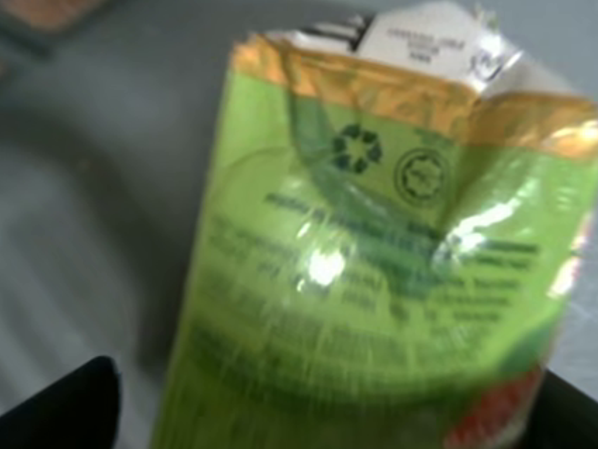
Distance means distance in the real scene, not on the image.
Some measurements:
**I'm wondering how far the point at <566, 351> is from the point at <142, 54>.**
around 13 centimetres

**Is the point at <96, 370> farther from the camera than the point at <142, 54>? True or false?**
false

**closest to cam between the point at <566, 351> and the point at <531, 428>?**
the point at <531, 428>

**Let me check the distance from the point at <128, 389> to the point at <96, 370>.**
around 4 centimetres

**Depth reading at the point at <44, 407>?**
around 7 centimetres

